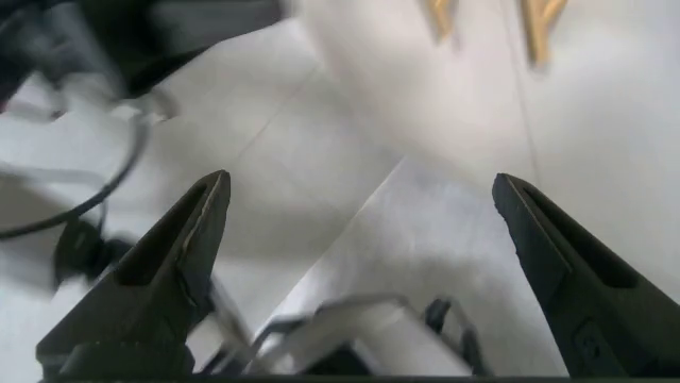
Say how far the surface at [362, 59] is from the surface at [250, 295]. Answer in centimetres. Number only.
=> 65.6
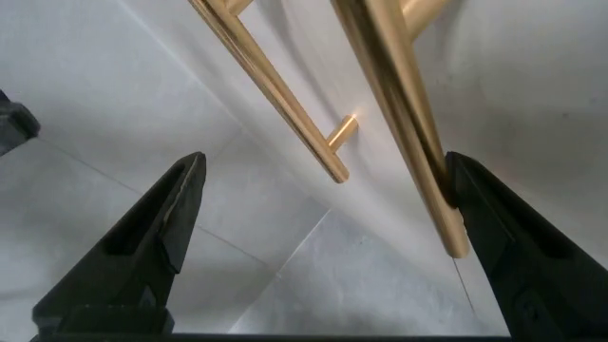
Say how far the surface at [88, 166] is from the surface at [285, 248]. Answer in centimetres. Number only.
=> 49.9
